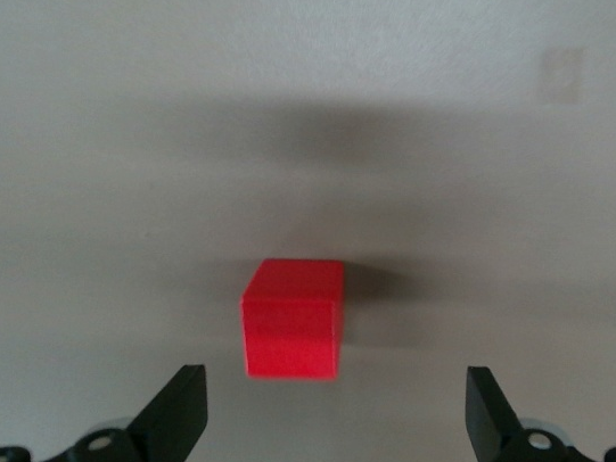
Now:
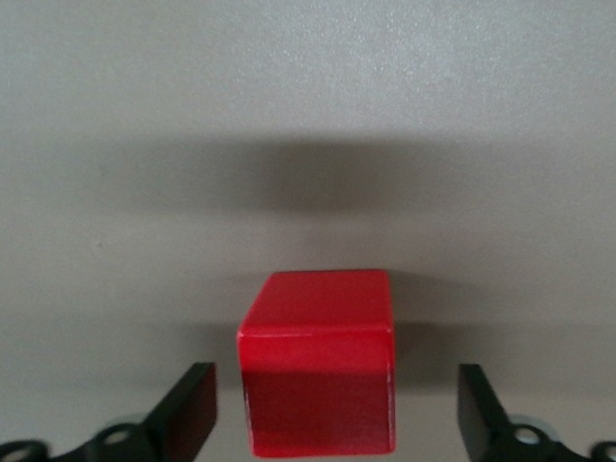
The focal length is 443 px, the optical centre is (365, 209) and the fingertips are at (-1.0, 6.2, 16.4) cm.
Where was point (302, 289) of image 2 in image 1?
[284, 269]
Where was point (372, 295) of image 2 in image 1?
[332, 280]
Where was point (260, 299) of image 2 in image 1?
[255, 279]
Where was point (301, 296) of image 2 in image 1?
[282, 274]
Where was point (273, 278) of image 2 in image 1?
[265, 263]
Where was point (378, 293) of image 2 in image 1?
[336, 278]
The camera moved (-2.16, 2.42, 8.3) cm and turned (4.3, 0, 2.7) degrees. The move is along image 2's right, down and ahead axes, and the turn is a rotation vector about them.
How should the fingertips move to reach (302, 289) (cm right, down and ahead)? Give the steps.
Match in image 1: (284, 269)
Lens distortion: small, but the shift is too small to rely on once the turn is undone
Depth by eye ≈ 15.5 cm
Right of the camera = (x - centre x) * depth / focal length = (302 - 365) * 15.5 / 443 = -2.2 cm
Down from the camera = (y - centre y) * depth / focal length = (289 - 209) * 15.5 / 443 = 2.8 cm
Offset = (right, down, depth) - fingertips = (-2.2, 2.8, 15.5) - (-1.0, 6.2, 16.4) = (-1.2, -3.4, -0.9) cm
Between the fingers? no
